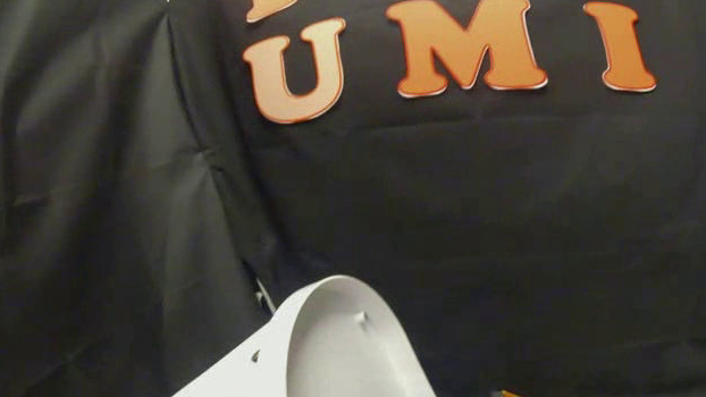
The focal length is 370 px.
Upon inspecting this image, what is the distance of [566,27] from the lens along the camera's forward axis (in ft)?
2.646

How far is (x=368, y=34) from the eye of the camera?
973 millimetres

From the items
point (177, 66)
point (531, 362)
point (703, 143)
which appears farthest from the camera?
point (177, 66)

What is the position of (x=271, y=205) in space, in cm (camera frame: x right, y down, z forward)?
(-26.3, 2.2, 118.9)

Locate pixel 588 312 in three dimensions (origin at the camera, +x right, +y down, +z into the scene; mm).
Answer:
(670, 353, 858)

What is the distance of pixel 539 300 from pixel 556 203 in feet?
1.046

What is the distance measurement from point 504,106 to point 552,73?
0.177 metres

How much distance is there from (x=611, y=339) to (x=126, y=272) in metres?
1.393

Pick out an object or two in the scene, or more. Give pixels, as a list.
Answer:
- white plastic toilet lid [354, 368]

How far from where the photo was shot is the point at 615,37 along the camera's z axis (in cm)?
76.3

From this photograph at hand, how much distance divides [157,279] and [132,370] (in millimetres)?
289

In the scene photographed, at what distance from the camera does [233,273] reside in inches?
41.19

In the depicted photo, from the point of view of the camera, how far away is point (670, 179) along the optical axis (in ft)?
2.441

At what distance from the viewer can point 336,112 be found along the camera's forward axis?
1033 millimetres

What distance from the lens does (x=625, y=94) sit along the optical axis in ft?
2.533

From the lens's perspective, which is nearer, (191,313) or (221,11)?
(191,313)

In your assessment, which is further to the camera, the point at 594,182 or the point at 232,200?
the point at 232,200

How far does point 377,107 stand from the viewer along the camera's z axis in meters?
0.989
